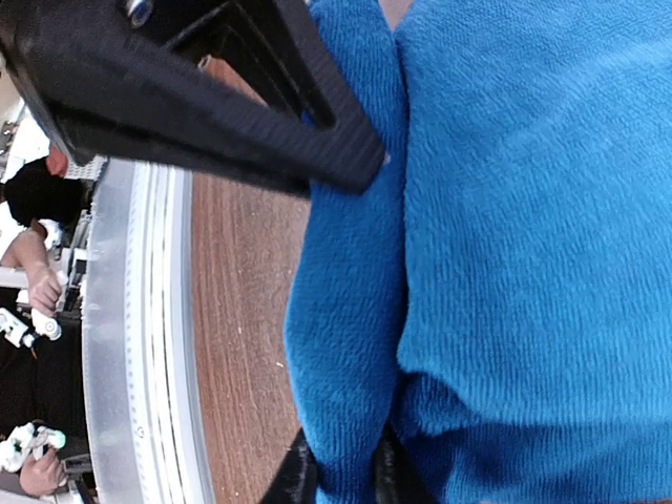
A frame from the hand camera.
Is the blue towel at <481, 301> inside 20 mm of the manipulator's finger tips? -> no
